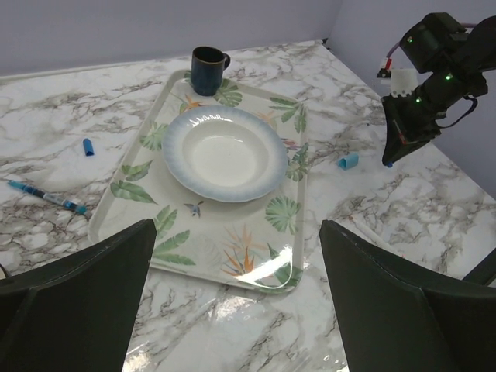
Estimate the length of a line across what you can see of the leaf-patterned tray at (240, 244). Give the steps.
Actual size ≈ 30.7 cm
Edges: (123, 158), (304, 199)
Size in pixels = √((304 − 123)² + (199 − 158)²) = 186 px
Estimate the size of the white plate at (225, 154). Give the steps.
Actual size ≈ 20.5 cm
Edges: (163, 138), (286, 169)
Size in pixels = √((286 − 163)² + (169 − 138)²) = 127 px
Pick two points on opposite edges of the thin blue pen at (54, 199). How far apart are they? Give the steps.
Actual size ≈ 11.8 cm
Edges: (9, 181), (85, 211)
Size in pixels = √((85 − 9)² + (211 − 181)²) = 82 px
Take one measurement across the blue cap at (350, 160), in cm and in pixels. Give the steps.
Actual size ≈ 4.3 cm
Edges: (339, 166), (358, 156)
Size in pixels = √((358 − 339)² + (166 − 156)²) = 21 px
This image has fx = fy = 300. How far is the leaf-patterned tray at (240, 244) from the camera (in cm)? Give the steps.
Depth = focal length × actual size / size in pixels = 300 × 30.7 / 186 = 49.5 cm
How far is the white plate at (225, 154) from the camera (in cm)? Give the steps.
Depth = focal length × actual size / size in pixels = 300 × 20.5 / 127 = 48.4 cm
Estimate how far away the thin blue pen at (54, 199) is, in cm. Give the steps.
Depth = focal length × actual size / size in pixels = 300 × 11.8 / 82 = 43.2 cm
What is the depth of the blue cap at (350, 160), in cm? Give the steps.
Depth = focal length × actual size / size in pixels = 300 × 4.3 / 21 = 61.4 cm
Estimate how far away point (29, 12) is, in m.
0.509
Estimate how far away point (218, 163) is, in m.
0.519
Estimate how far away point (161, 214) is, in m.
0.455
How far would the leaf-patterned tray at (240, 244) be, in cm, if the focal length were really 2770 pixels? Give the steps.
Depth = focal length × actual size / size in pixels = 2770 × 30.7 / 186 = 457.2 cm
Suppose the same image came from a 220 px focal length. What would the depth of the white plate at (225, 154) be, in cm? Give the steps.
Depth = focal length × actual size / size in pixels = 220 × 20.5 / 127 = 35.5 cm
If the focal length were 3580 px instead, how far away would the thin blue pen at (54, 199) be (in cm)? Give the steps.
Depth = focal length × actual size / size in pixels = 3580 × 11.8 / 82 = 515.2 cm
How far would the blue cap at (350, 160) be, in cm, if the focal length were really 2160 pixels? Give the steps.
Depth = focal length × actual size / size in pixels = 2160 × 4.3 / 21 = 442.3 cm
